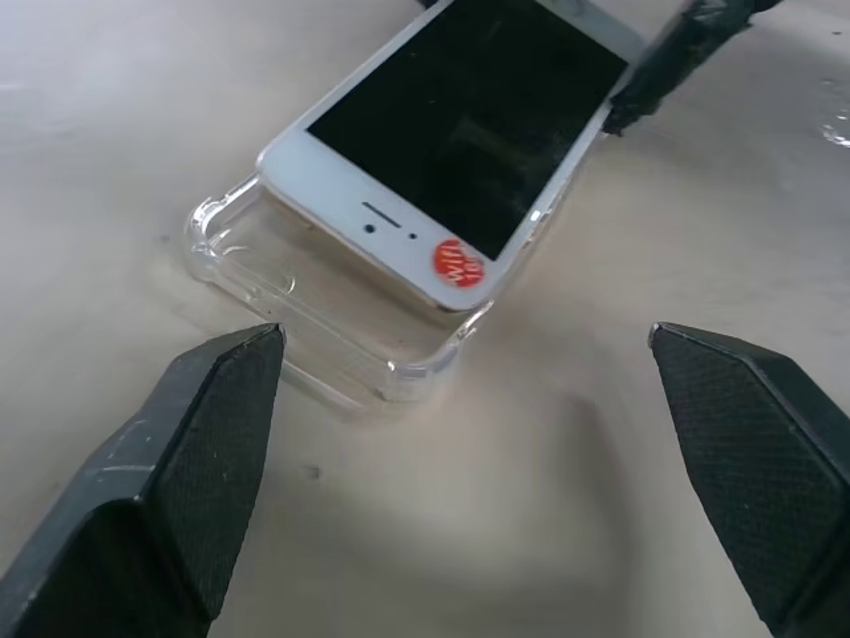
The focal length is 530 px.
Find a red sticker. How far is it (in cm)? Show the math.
Pixel: (457, 263)
Edges: (436, 246), (476, 284)
Apparent size = √((476 - 436)² + (284 - 246)²) = 55 px
Actual size ≈ 1.2 cm
Distance from the camera = focal length × actual size / apparent size = 530 × 1.2 / 55 = 11.6 cm
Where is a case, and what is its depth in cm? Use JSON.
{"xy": [339, 326], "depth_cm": 11.0}
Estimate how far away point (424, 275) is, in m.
0.108
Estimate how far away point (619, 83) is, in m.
0.149
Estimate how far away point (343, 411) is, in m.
0.103
